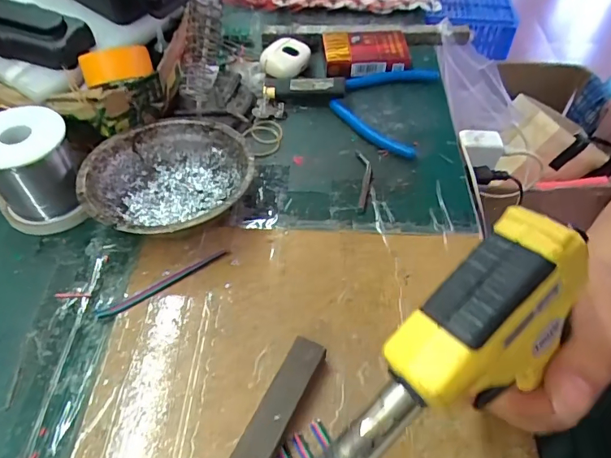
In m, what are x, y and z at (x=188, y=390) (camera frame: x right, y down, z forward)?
(-0.071, 0.097, 0.276)

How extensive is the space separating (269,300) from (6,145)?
215mm

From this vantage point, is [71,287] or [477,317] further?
[71,287]

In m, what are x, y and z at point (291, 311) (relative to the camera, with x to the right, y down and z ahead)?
(-0.010, 0.056, 0.313)

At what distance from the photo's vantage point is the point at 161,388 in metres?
0.28

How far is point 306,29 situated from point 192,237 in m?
0.31

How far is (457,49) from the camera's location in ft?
1.84

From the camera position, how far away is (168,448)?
256 millimetres

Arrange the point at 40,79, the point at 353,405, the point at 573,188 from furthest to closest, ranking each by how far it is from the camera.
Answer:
the point at 573,188
the point at 40,79
the point at 353,405

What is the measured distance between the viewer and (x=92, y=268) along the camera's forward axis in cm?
33.5

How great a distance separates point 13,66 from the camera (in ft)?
1.22

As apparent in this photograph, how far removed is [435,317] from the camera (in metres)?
0.17

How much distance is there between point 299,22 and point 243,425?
0.45m

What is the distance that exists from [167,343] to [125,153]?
6.67 inches

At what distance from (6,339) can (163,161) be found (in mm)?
177

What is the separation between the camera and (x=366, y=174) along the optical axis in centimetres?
39.9

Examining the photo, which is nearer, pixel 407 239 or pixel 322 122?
pixel 407 239

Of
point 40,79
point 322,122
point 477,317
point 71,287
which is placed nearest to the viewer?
point 477,317

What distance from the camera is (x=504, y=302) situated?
0.520 feet

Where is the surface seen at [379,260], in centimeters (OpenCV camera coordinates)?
(5.6, 2.3, 34.4)

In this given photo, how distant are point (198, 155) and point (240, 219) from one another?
7.5 cm

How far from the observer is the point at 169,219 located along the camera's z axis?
0.35m

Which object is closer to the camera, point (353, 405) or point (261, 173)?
point (353, 405)
